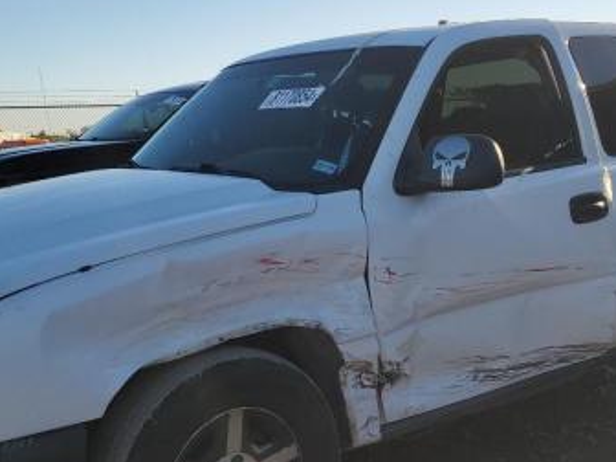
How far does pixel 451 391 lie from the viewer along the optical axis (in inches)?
135

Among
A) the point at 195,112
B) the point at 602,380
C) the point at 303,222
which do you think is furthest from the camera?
the point at 602,380

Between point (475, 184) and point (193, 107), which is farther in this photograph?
point (193, 107)

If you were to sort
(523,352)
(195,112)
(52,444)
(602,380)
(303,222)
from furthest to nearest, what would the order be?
(602,380) → (195,112) → (523,352) → (303,222) → (52,444)

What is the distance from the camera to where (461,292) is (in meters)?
3.39

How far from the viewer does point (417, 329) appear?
3.29 m

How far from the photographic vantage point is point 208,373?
2740 mm

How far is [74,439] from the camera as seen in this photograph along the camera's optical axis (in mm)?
2522

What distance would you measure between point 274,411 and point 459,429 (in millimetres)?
1924

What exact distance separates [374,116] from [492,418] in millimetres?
2007

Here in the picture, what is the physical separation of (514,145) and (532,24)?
1.99 ft

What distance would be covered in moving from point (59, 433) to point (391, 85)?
1808 millimetres

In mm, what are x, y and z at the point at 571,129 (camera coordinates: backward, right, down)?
(-3961, 1145, -442)

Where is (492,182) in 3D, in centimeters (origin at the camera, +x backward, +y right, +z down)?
(-322, 65, -17)

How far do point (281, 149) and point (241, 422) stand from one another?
1.18 m

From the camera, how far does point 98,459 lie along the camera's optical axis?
2.59 metres

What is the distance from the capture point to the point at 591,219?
3.81 meters

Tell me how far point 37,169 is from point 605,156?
4.83 m

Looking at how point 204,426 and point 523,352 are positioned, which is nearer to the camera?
point 204,426

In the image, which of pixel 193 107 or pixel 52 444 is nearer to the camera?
pixel 52 444

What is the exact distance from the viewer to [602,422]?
14.9 ft

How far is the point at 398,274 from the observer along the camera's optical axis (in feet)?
10.6

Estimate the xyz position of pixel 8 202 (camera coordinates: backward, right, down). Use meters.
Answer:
(-3.34, -1.07, -0.10)
